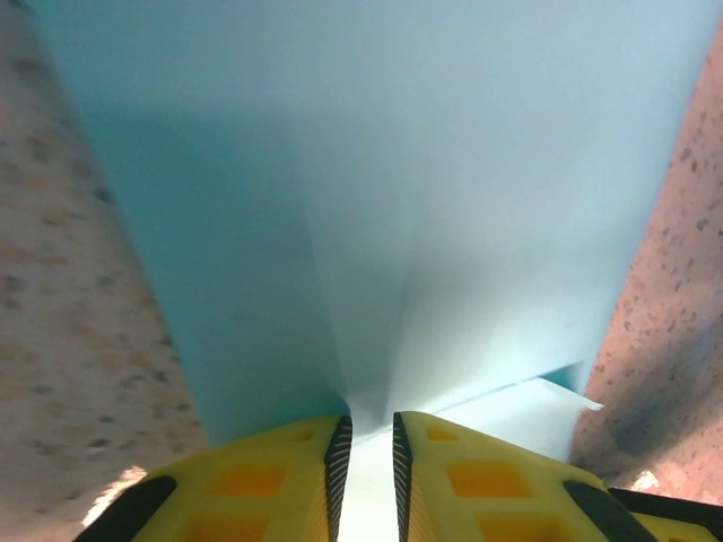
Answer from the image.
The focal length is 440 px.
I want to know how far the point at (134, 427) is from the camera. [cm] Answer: ~7.2 centimetres
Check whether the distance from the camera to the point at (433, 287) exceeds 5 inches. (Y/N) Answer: N
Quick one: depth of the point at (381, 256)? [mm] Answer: ~77 millimetres
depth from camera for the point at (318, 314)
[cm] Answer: ~7.7 centimetres
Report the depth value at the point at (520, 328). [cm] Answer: ~10.2 centimetres
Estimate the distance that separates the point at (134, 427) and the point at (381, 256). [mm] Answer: ~50 millimetres
